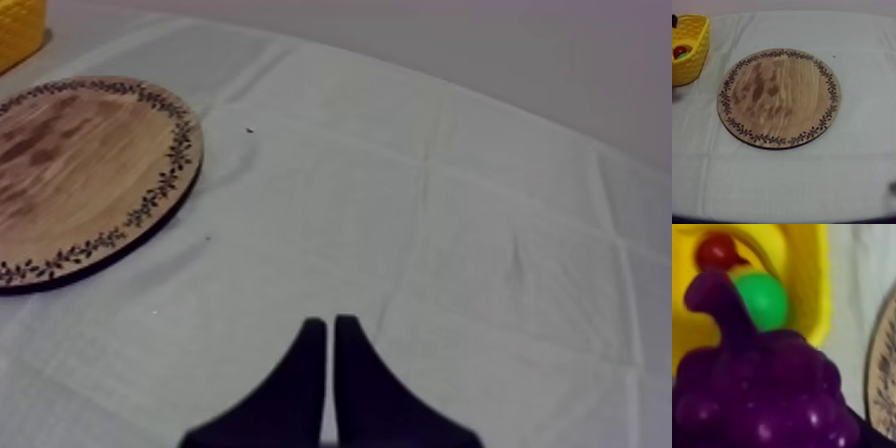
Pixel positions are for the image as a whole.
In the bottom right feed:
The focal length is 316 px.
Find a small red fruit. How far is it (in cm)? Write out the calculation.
Pixel: (717, 249)
Edge pixels: (698, 268), (734, 243)
Span in pixels = √((734 − 698)² + (268 − 243)²) = 44 px
Physical span ≈ 5.3 cm
Depth = focal length × physical span ÷ span in pixels = 316 × 5.3 ÷ 44 = 38.1 cm
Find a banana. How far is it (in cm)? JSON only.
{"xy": [751, 229], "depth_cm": 37.2}
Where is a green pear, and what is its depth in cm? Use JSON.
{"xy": [764, 299], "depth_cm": 32.3}
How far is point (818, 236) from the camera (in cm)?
27.7
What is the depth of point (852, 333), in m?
0.372
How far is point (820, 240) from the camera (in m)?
0.272
